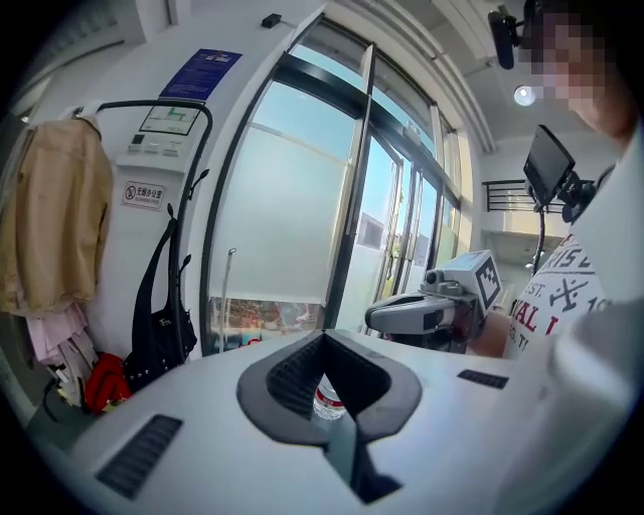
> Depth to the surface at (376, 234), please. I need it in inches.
56.3 inches
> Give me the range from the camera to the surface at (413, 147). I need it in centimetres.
145.7 centimetres
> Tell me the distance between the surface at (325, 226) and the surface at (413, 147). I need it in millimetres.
1561 millimetres
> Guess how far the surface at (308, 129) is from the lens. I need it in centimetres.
104.0 centimetres
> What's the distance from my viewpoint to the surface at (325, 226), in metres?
1.219 metres
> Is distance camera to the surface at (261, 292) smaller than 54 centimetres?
no
